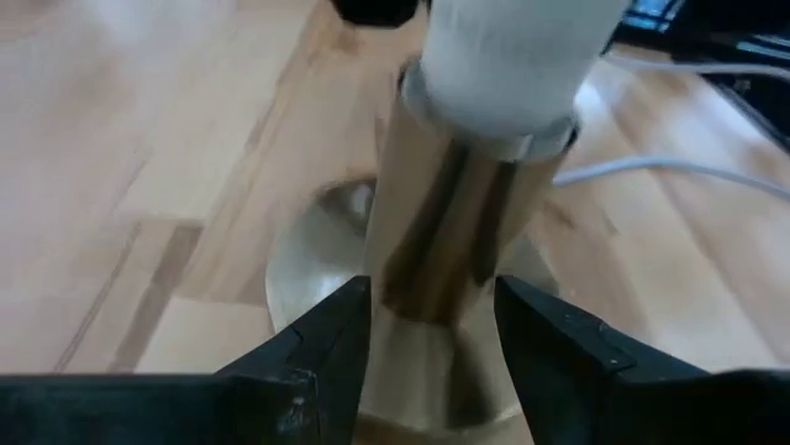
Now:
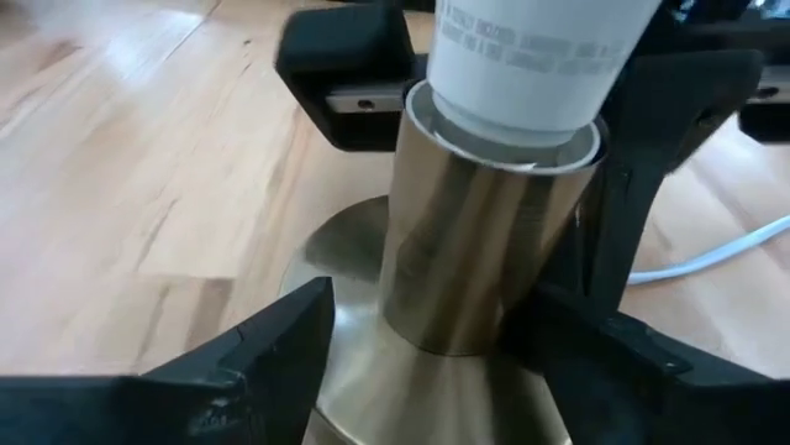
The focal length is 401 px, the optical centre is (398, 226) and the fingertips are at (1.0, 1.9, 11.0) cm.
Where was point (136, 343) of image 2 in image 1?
[105, 276]
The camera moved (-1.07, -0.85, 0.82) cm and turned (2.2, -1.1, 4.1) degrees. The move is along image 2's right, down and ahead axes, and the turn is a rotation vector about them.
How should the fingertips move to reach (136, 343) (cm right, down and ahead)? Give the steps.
In image 1: (105, 276)
Lens distortion: small
With the camera's turn undone = (105, 276) rotated by (-2.2, 1.1, -4.1) degrees = (120, 311)
Shift in y = 311 − 343 = -32 px
Pixels from centre = 311 − 226 = 85 px
Depth = (focal length × move down − pixels from centre × move ahead) ÷ shift = (401 × (-0.85) − 85 × 0.82) ÷ (-32) = (-340.85 − 69.7) ÷ (-32) = -410.55 ÷ (-32) = 12.8 cm
Right of the camera ≈ -8.5 cm
Down from the camera ≈ 3.8 cm
From the fingertips = (right, down, depth) − fingertips = (-8.5, 3.8, 12.8) − (1.0, 1.9, 11.0) = (-9.5, 1.9, 1.8) cm
Would closing now pinch that exact spot? no
